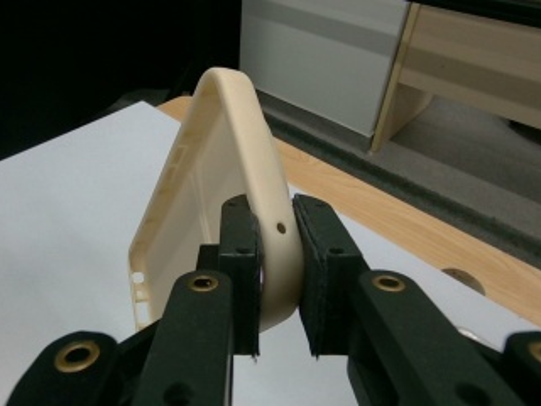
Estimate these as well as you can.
Distance from camera: which is greater, pixel 369,279 or pixel 489,44? Answer in JSON.
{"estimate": "pixel 489,44"}
Distance from camera: which is greater, pixel 300,53 or pixel 9,134? Answer in JSON.
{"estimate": "pixel 300,53"}
Distance from camera: which is greater, pixel 535,300 or pixel 327,139? Answer in JSON.
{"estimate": "pixel 327,139"}
Please compute the straight-line distance between pixel 300,53 and pixel 535,300. Answer in centimeters. Answer in JSON.
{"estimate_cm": 141.1}
Pixel 367,163 is how far from the camera, in centimeters? Answer in JSON.
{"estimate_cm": 160.7}
How long would a straight line from pixel 367,163 to pixel 9,134 be, in centimeters? Answer in JSON.
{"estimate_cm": 134.1}
